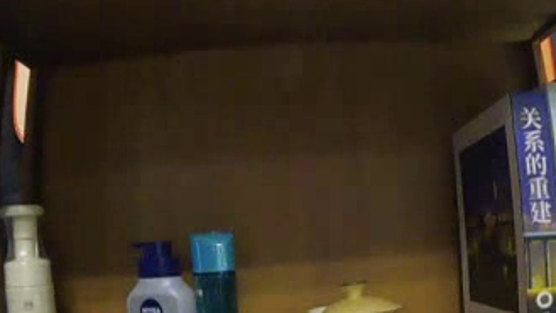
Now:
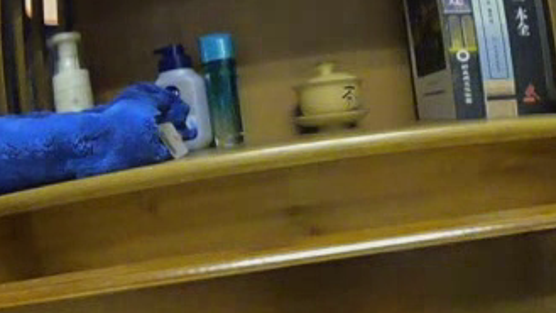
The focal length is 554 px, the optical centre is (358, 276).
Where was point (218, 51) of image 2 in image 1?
[215, 259]
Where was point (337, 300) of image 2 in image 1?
moved
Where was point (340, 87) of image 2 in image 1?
out of view
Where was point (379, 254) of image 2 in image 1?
moved
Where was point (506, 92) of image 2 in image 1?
out of view
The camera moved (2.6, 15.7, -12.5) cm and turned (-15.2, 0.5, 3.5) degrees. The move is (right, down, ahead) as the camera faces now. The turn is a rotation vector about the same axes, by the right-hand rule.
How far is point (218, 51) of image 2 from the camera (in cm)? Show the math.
In image 1: (215, 259)
Lens distortion: too large to triangulate
Depth by eye: about 55.6 cm
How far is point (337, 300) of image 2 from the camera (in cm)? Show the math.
In image 1: it moved, so can't triangulate
Depth by eye: about 13.4 cm
